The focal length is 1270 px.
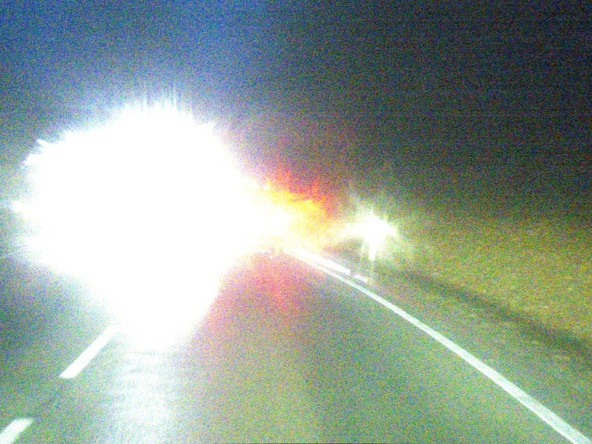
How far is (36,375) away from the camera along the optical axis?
10.7 meters

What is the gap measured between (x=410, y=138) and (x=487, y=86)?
1202 cm

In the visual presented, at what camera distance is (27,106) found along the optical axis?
53.7 metres

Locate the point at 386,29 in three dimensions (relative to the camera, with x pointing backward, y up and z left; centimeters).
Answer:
(-4666, 704, -334)

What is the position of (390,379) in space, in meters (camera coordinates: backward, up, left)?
(-10.73, -1.33, -0.80)

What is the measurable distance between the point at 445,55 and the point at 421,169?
386 cm

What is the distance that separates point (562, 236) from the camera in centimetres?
2114

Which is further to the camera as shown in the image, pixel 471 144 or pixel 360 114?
pixel 360 114

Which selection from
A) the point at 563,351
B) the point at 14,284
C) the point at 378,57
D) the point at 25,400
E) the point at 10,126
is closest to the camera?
the point at 25,400

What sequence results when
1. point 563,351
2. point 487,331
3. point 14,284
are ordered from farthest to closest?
point 14,284, point 487,331, point 563,351

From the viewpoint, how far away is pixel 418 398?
386 inches

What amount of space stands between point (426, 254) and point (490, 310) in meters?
11.3

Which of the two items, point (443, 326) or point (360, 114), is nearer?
point (443, 326)

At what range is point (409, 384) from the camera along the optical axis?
412 inches

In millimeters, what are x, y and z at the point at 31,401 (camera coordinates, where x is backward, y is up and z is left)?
(-9418, -1320, 1961)

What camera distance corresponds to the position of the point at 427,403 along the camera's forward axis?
953 centimetres

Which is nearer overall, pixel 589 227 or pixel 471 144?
pixel 589 227

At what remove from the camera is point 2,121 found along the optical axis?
176 ft

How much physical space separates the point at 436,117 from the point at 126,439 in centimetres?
3353

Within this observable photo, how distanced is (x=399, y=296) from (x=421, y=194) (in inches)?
793

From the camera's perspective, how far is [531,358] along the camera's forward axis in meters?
11.4

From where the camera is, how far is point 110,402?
945 cm

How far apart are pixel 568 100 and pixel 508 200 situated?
3.09 meters
